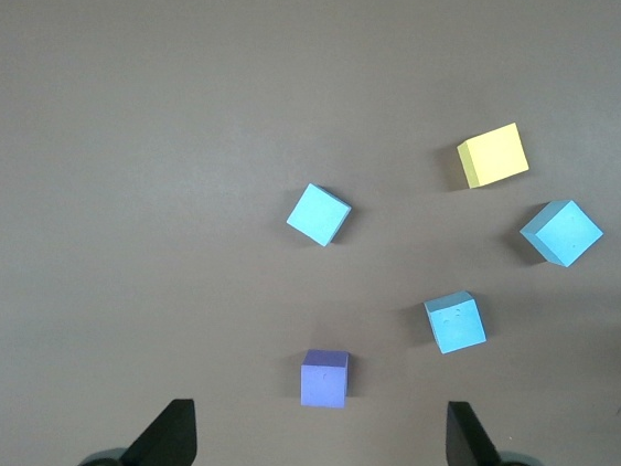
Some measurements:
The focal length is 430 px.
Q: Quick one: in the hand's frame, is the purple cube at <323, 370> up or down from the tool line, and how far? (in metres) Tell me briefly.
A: It's 0.12 m down in the gripper's frame.
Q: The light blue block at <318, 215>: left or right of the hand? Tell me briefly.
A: From what I can see, left.
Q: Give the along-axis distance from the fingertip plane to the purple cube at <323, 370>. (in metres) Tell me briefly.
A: It's 0.41 m.
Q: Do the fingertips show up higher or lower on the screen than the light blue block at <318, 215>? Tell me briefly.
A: The fingertips are lower in the image.
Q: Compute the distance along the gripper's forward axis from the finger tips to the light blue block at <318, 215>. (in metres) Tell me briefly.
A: Roughly 0.40 m.
